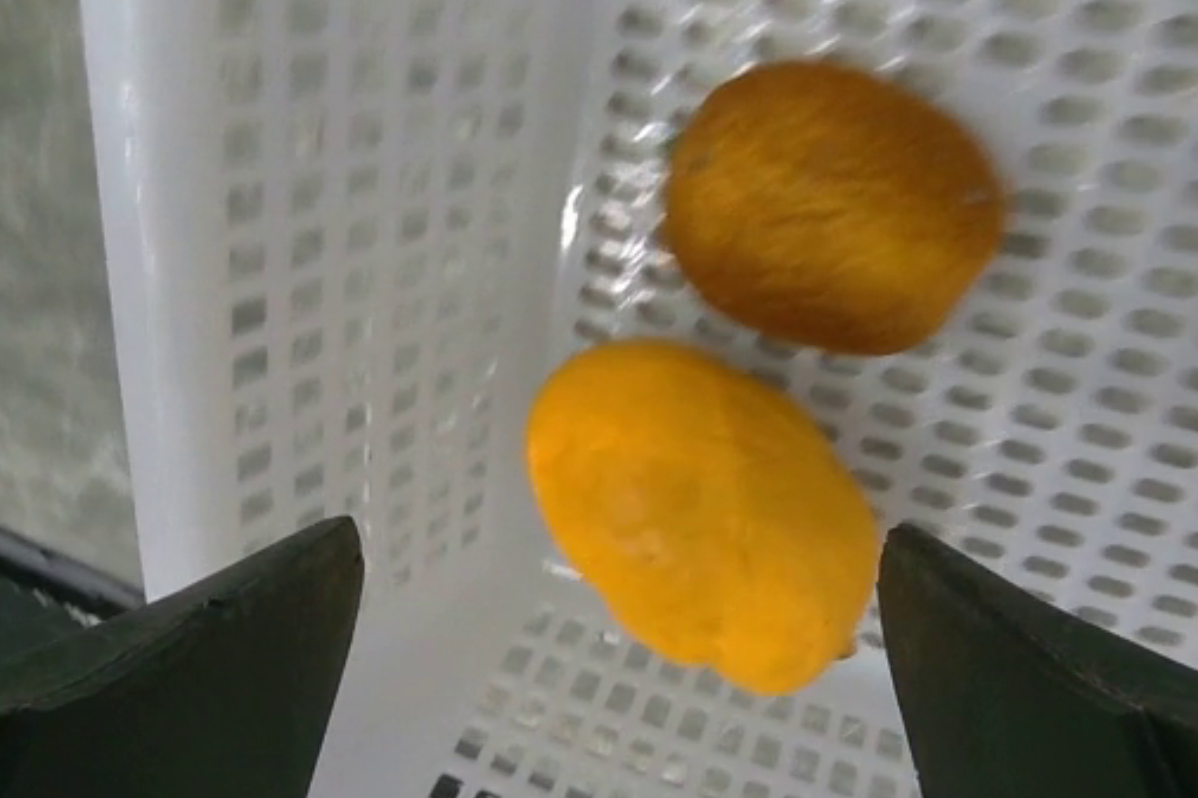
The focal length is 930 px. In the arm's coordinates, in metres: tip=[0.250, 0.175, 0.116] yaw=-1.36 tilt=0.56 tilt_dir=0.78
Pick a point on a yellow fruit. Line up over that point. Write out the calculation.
Yellow fruit: at (692, 491)
Where the gripper would land: (703, 418)
Offset right in the picture ≈ 0.001 m
Offset up in the picture ≈ -0.014 m
Picture right, in the arm's axes = (cos(yaw), sin(yaw)) = (cos(-1.36), sin(-1.36)) = (0.209, -0.978)
Picture up, in the arm's axes = (-sin(yaw), cos(yaw)) = (0.978, 0.209)
Move = offset right · picture right + offset up · picture up = 0.001 · (0.209, -0.978) + (-0.014) · (0.978, 0.209) = (-0.013, -0.004) m
New position = tip + move = (0.250, 0.175) + (-0.013, -0.004) = (0.237, 0.171) m
Length of the move = √((-0.013)² + (-0.004)²) = 0.014 m
Lined up already (within 0.02 m)? 0.014 < 0.02, so yes
